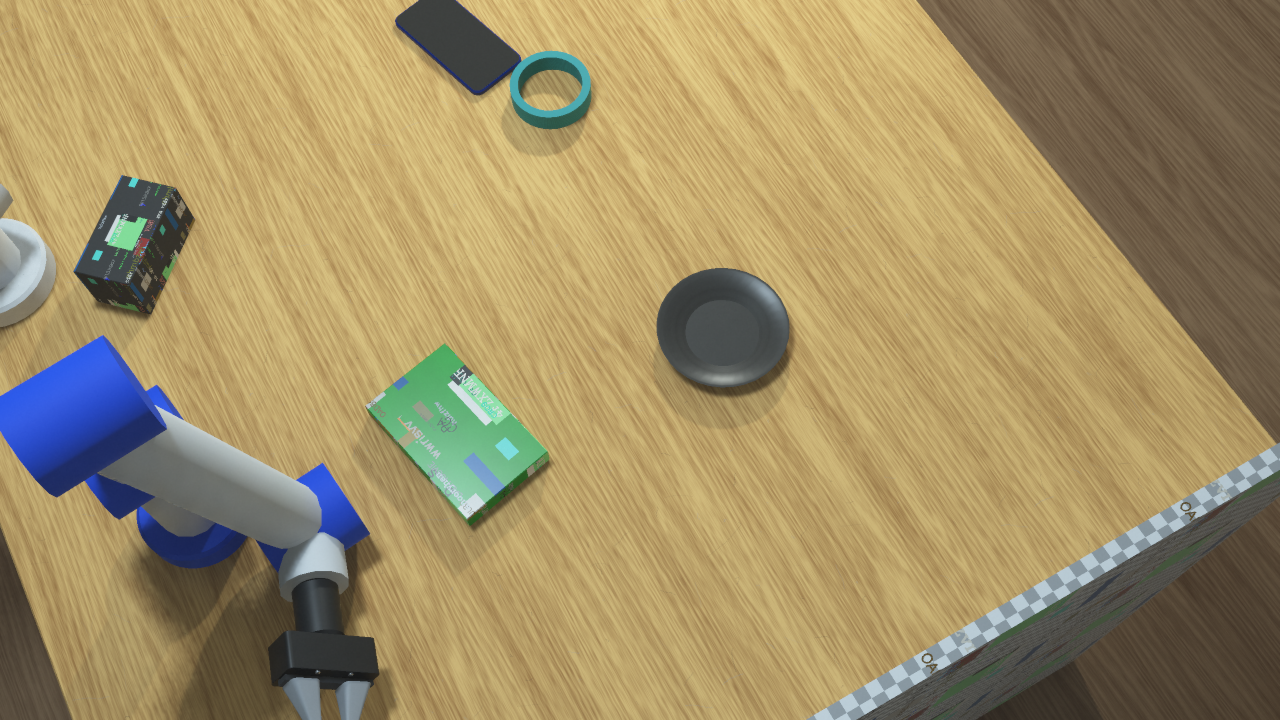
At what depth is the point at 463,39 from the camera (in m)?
1.643

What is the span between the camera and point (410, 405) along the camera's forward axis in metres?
1.425

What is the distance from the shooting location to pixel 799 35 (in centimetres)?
164.8

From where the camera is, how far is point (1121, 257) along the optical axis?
1514 mm

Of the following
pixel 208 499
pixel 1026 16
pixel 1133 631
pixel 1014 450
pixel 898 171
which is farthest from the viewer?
pixel 1026 16

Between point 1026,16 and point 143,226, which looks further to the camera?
point 1026,16

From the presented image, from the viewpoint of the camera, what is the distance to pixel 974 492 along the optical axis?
4.595ft

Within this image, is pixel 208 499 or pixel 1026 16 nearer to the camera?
pixel 208 499

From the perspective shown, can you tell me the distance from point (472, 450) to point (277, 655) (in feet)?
0.946

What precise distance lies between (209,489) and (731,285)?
2.007 ft

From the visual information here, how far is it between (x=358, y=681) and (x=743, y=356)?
0.521 meters

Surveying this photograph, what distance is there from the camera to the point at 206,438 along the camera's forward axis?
1134mm

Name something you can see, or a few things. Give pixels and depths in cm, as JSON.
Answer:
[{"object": "box", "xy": [135, 244], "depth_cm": 145.8}]

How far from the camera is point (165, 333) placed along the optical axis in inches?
58.71

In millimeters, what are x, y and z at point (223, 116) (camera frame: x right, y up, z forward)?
(-493, 288, 1611)

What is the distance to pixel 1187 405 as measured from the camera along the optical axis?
4.717ft

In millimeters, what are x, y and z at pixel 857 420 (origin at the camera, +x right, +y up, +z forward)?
(230, -64, 1436)

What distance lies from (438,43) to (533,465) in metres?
0.563
